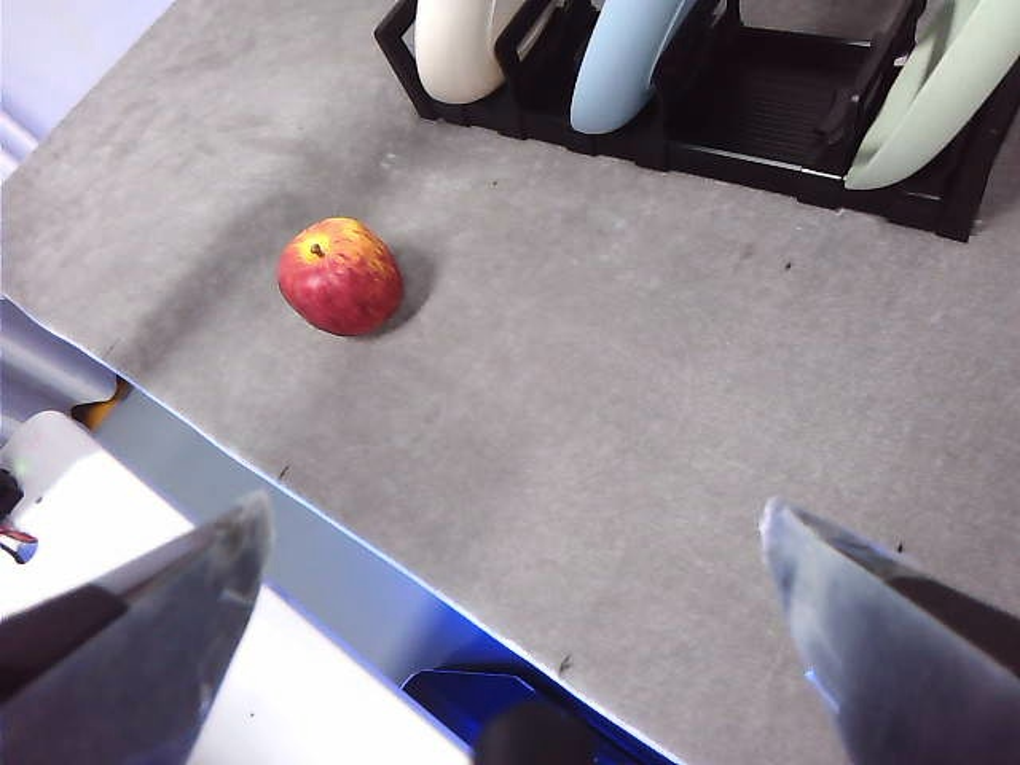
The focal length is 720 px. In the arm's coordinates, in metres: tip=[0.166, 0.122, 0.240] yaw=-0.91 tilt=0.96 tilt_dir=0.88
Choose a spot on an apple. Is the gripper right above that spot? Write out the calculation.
Apple: at (338, 274)
Where the gripper would land: (666, 705)
Offset right in the picture ~ -0.169 m
Offset up in the picture ~ 0.237 m
Picture right, in the arm's axes = (cos(yaw), sin(yaw)) = (cos(-0.91), sin(-0.91)) = (0.614, -0.790)
Picture up, in the arm's axes = (-sin(yaw), cos(yaw)) = (0.790, 0.614)
Move = offset right * picture right + offset up * picture up = -0.169 * (0.614, -0.790) + 0.237 * (0.790, 0.614) = (0.083, 0.279) m
Target = tip + move = (0.166, 0.122) + (0.083, 0.279) = (0.249, 0.401) m
Length of the move = sqrt(0.083**2 + 0.279**2) = 0.291 m
Lined up (within 0.02 m)? 0.291 >= 0.02, so no
